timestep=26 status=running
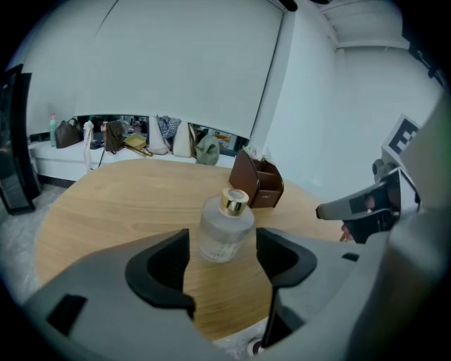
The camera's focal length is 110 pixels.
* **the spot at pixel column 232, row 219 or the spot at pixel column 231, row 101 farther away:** The spot at pixel column 231, row 101
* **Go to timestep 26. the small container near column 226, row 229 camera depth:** 4.0 in
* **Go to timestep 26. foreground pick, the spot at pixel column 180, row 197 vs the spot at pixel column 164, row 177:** The spot at pixel column 180, row 197
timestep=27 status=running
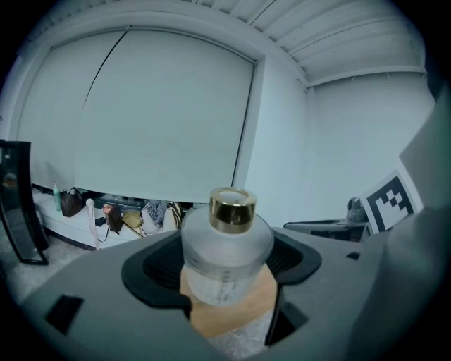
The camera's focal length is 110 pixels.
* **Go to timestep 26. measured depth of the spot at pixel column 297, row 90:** 29.3 in
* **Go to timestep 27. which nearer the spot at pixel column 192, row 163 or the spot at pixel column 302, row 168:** The spot at pixel column 192, row 163
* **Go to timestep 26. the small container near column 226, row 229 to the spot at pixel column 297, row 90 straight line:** 51.6 in
